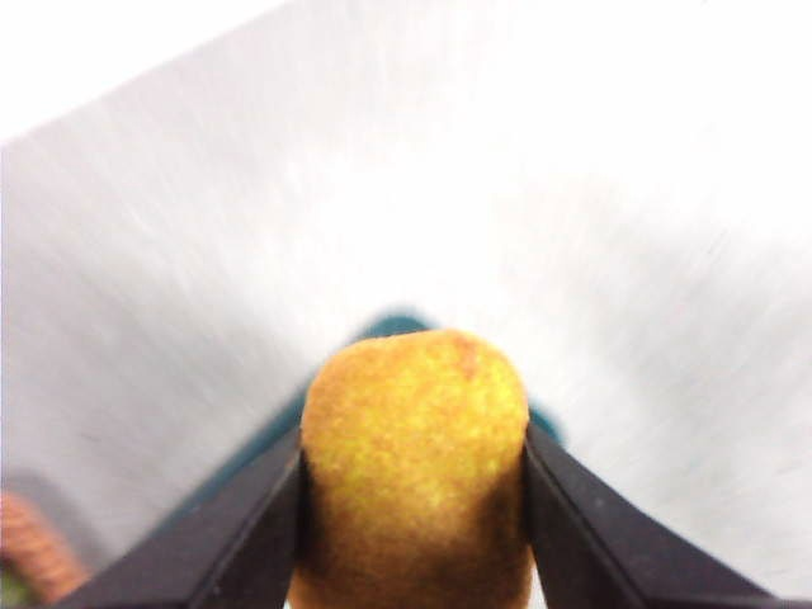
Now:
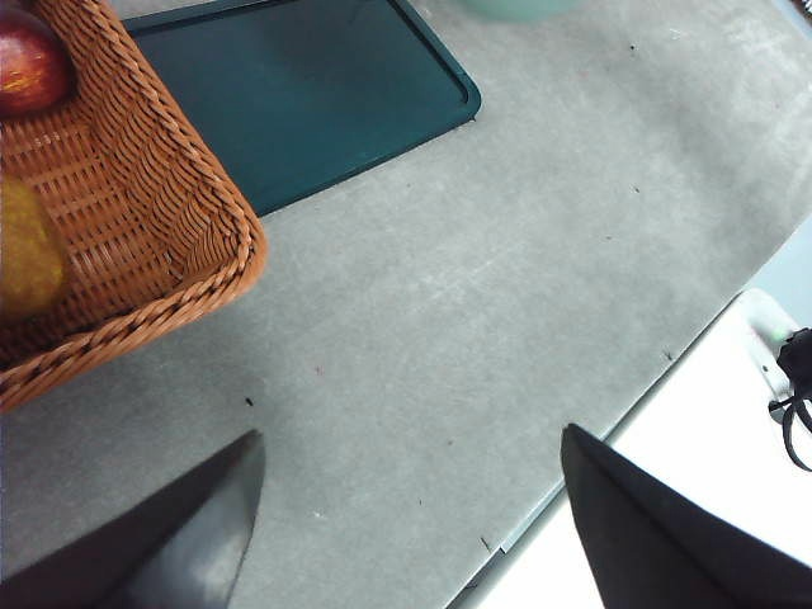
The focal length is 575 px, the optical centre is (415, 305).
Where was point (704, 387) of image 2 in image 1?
out of view
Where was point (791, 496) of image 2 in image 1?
out of view
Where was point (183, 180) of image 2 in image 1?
out of view
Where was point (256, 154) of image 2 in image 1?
out of view
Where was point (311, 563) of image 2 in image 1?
out of view
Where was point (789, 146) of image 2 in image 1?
out of view
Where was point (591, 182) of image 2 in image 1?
[729, 486]
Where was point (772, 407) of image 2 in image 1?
out of view
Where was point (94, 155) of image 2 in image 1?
out of view
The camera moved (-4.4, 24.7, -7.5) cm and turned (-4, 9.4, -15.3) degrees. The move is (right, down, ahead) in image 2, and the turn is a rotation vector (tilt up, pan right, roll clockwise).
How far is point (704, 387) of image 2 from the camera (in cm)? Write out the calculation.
In image 1: out of view, so can't triangulate
Estimated depth: about 45.4 cm
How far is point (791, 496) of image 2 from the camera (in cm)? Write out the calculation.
In image 1: out of view, so can't triangulate
Estimated depth: about 44.2 cm
